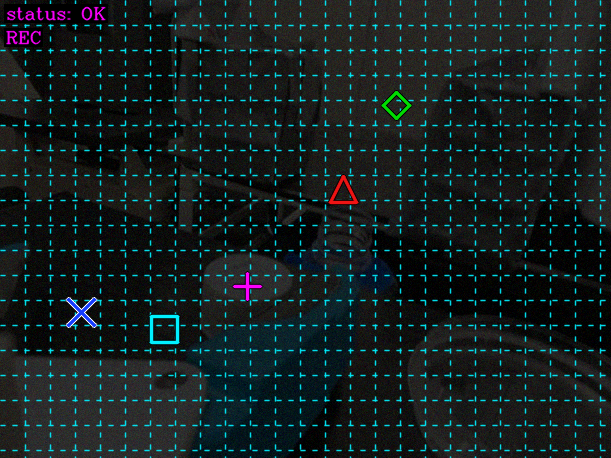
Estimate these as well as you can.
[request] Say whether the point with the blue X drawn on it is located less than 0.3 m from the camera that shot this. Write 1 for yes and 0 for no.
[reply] 1
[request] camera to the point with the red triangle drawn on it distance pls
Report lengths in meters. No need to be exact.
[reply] 0.41
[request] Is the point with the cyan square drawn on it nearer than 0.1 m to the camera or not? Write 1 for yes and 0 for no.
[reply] 0
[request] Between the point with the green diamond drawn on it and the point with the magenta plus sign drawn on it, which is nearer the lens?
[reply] point with the magenta plus sign drawn on it
